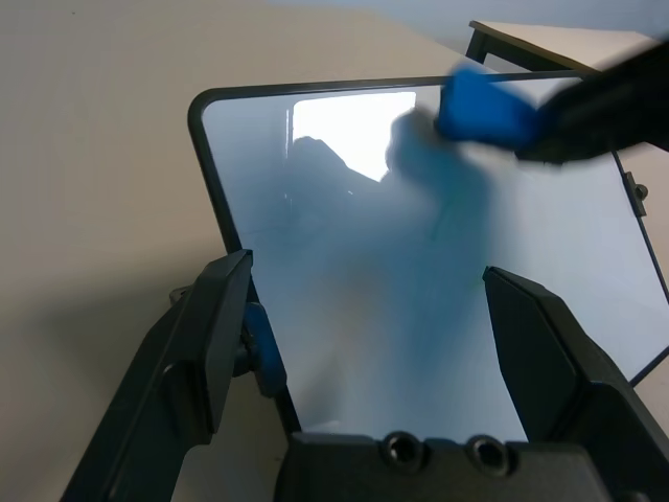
(1) Verify: width of the blue eraser > 0.9 cm?
Solution: yes
(2) Next: overall length of the blue eraser. Report lengths in centimetres.
Solution: 3.4
(3) Estimate the distance from the camera to the blue eraser. Report lengths in centimetres.
Solution: 13.6
